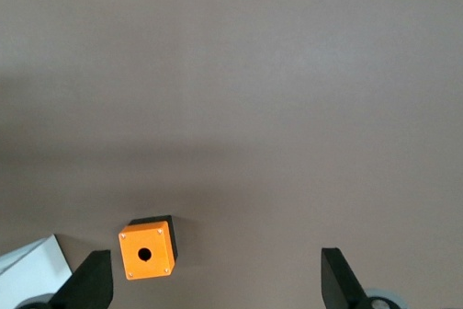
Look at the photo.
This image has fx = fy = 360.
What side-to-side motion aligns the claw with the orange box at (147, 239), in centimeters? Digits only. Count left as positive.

+13.2

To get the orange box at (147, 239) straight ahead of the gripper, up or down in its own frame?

down

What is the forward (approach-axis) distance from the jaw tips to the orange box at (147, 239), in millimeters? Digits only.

380

